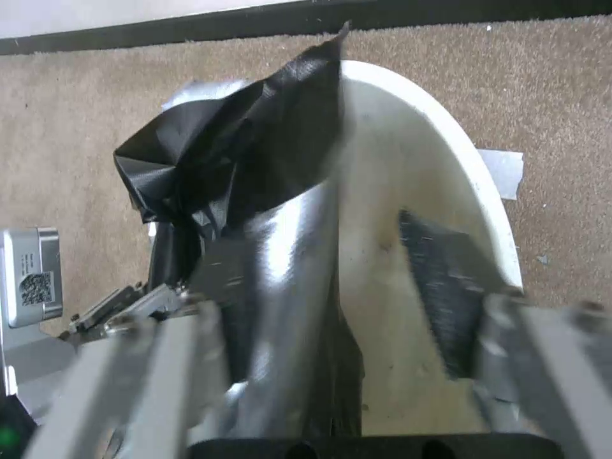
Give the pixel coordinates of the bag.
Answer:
(280, 268)

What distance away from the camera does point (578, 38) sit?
1.318ft

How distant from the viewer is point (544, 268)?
377 mm

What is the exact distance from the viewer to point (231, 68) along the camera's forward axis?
2.133 ft

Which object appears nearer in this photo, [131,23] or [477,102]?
[477,102]

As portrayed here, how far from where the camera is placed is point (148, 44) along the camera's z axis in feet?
2.458

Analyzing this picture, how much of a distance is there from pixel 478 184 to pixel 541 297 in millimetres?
285

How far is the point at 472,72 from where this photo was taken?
45.3cm

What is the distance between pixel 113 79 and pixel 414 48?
2.377ft

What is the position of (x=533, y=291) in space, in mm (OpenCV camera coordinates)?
(280, 57, 376)

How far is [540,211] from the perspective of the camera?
38.9cm

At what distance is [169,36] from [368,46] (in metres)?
0.471

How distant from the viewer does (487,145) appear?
427 mm

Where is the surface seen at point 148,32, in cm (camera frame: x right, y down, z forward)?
(-37.3, -34.9, 71.7)

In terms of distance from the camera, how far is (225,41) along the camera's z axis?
669 mm

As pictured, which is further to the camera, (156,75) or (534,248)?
(156,75)

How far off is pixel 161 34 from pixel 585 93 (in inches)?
31.28

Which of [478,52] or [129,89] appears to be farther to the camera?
[129,89]
